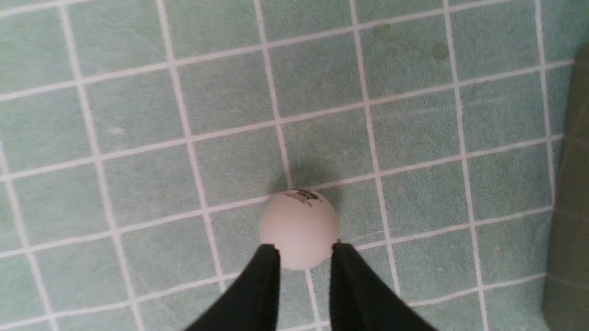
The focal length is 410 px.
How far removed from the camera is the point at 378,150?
21.6 cm

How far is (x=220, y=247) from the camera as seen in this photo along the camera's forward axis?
0.712ft

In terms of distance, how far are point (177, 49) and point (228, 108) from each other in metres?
0.037

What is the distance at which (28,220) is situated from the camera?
208 mm

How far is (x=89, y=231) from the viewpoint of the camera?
0.211 metres

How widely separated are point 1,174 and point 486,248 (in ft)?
0.829

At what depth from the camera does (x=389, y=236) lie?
224 millimetres

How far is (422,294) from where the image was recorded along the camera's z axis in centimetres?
23.0

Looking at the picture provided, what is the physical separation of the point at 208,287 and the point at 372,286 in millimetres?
149

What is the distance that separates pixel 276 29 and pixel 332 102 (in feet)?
0.148

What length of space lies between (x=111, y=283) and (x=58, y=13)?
0.441 ft

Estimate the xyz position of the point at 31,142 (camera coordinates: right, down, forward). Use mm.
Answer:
(-128, -14, 202)

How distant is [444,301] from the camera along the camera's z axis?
23.2 centimetres

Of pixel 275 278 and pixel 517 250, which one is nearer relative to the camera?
pixel 275 278

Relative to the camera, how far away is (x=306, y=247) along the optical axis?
0.184 m

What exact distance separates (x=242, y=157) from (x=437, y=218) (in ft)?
0.359

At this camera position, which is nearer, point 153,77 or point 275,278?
point 275,278

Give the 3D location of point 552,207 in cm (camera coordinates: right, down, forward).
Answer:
(14.0, 2.0, 22.7)

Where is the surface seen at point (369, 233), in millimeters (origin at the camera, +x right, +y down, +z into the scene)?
(39, 34, 222)

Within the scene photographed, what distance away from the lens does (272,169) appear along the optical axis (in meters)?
0.213

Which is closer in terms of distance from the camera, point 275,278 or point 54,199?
point 275,278
